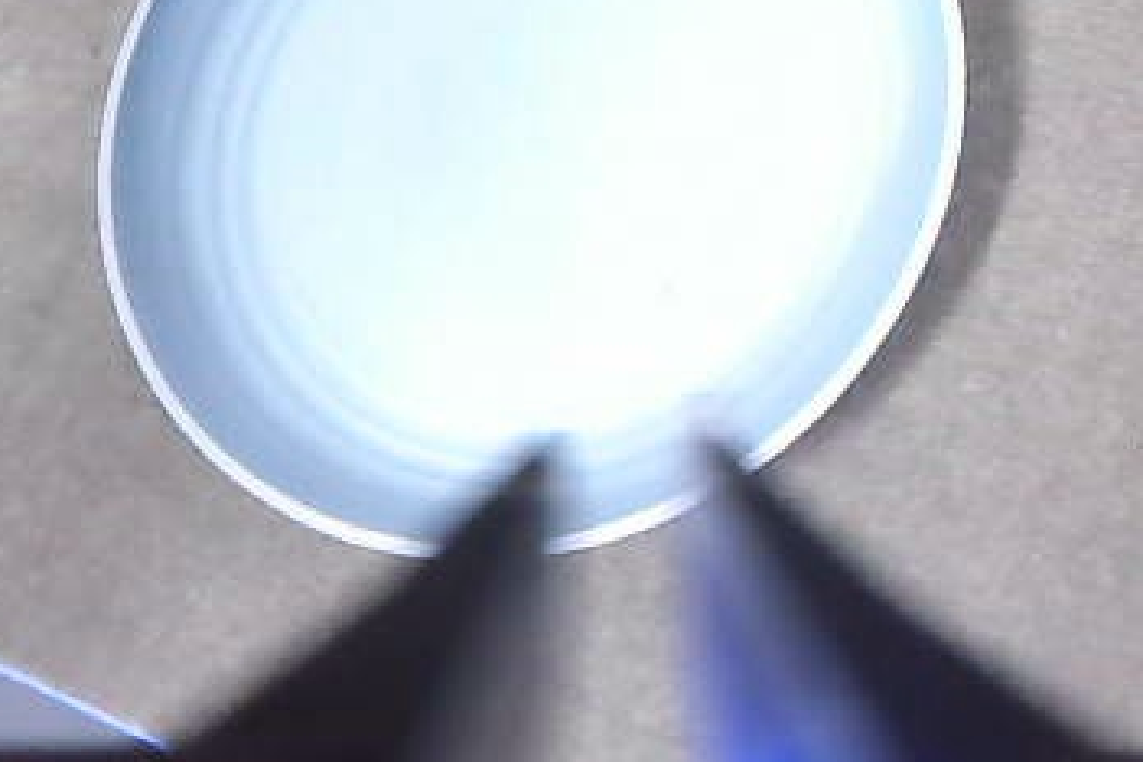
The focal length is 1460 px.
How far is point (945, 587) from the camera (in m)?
0.29
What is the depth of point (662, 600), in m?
0.31
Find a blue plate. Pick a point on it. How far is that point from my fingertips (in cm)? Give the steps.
Where the fingertips would meet: at (640, 536), depth ≈ 12.3 cm
Blue plate: at (535, 105), depth ≈ 35.1 cm
Ahead = object depth - fingertip depth = 35.1 - 12.3 = 22.8 cm
Right of the fingertips ≈ -2.3 cm
Down from the fingertips ≈ -4.8 cm
Straight-line distance = √(ahead² + right² + down²) = √(22.8² + (-2.3)² + (-4.8)²) = 23.4 cm
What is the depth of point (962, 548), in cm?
29.6
